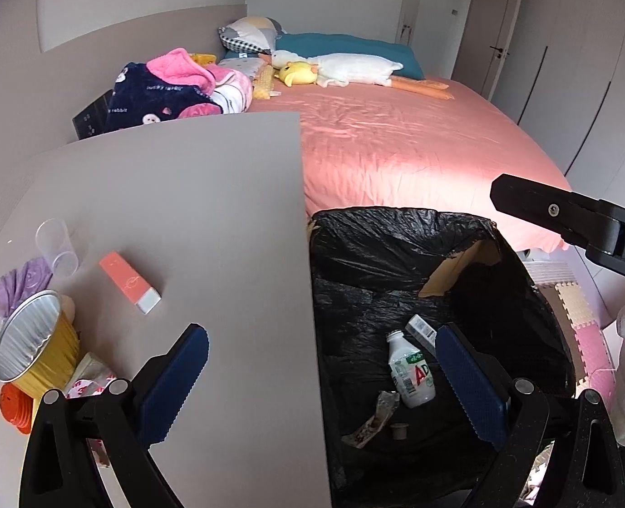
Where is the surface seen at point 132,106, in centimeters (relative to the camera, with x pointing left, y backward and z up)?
(40.3, -46.3, 32.5)

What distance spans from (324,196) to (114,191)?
0.690 metres

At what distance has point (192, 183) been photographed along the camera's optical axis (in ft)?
0.943

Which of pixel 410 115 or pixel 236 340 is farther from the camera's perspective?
pixel 410 115

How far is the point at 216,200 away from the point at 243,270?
9.5 centimetres

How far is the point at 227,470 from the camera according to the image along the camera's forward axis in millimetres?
126

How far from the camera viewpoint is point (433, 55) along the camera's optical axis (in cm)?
307.6

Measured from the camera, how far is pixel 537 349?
11.25 inches

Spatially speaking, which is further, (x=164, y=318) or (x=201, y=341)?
(x=164, y=318)

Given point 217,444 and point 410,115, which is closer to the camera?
point 217,444

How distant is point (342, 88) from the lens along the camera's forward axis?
4.268 ft

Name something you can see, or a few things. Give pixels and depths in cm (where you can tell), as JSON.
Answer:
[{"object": "purple cloth", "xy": [20, 284]}, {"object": "orange-and-white box", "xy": [130, 283], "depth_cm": 18.2}, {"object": "small carton", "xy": [421, 329], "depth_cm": 47.2}, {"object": "bottle cap", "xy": [399, 429], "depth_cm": 36.7}, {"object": "clear plastic cup", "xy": [58, 248]}, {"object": "crumpled wrapper", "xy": [378, 415], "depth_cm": 38.4}]

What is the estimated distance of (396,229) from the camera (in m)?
0.413

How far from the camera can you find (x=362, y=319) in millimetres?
487

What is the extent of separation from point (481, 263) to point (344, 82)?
1.337m

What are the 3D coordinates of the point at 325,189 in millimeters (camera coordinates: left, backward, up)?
(-40, -880, 205)

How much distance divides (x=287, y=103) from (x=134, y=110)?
785 mm

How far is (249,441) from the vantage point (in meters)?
0.140
